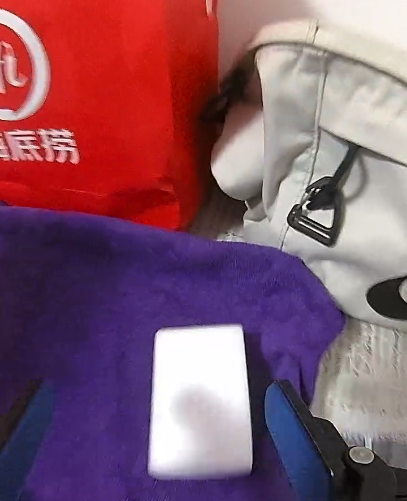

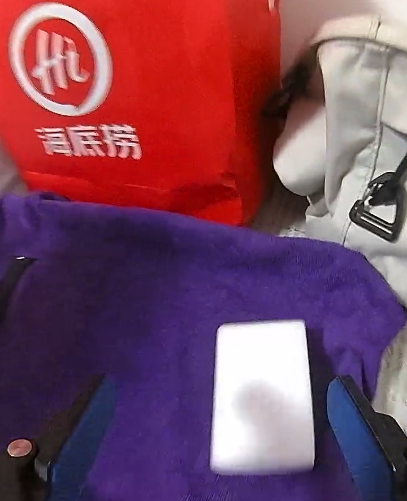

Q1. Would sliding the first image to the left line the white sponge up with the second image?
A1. No

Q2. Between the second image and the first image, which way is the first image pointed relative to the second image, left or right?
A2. Right

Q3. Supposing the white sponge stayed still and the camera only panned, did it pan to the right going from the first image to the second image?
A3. No

